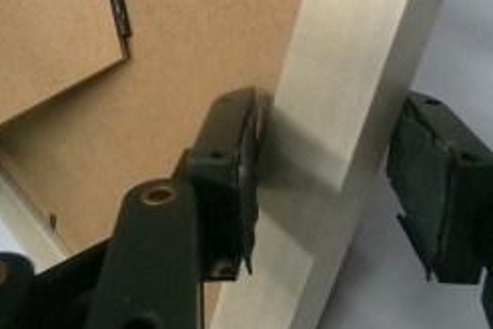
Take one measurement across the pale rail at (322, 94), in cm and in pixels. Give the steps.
True size ≈ 2.5 cm
Edges: (281, 79), (393, 122)
Size in pixels = sqrt((393 - 281)^2 + (122 - 79)^2) = 120 px
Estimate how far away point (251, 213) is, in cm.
8.5
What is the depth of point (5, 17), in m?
0.171
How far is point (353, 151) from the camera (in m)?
0.085
